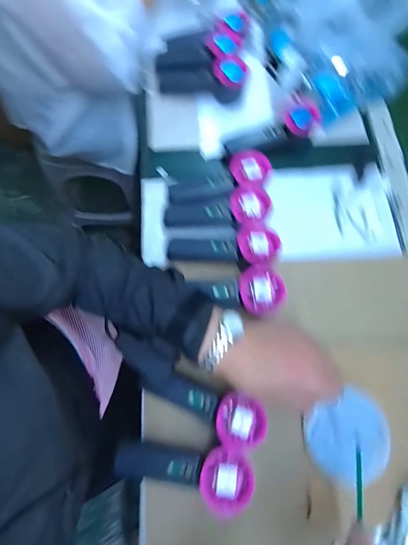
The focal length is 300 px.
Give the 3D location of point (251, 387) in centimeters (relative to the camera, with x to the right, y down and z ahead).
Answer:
(5.4, 13.0, 35.5)

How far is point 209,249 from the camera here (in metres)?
0.42

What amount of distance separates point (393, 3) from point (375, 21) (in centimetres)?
3.1

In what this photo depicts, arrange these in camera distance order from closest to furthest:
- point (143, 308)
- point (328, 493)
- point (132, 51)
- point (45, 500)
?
point (45, 500), point (143, 308), point (328, 493), point (132, 51)

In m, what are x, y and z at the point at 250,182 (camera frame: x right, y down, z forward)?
(0.067, -0.132, 0.425)

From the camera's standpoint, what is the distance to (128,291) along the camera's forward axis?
31.9 cm

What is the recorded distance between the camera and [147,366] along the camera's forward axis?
32.5 centimetres

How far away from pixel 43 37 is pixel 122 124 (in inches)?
8.33

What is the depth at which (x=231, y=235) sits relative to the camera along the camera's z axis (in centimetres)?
42.7

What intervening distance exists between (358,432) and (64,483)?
328 mm

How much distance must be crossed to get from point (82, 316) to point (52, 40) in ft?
1.43

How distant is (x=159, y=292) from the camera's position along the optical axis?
1.072 ft

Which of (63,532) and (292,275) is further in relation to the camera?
(292,275)

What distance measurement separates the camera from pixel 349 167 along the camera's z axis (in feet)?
1.61

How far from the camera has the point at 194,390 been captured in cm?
37.0

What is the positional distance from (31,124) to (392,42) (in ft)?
2.38

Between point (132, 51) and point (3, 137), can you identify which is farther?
point (3, 137)

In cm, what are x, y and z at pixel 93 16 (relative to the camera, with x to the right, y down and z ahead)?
(-17.1, -39.3, 42.1)

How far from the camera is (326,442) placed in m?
0.39

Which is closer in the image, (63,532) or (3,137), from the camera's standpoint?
(63,532)

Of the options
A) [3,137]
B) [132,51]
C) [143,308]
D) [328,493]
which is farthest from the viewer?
[3,137]

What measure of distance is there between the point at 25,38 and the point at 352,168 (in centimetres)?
57.2

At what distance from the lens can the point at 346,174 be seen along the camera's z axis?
48.5 cm
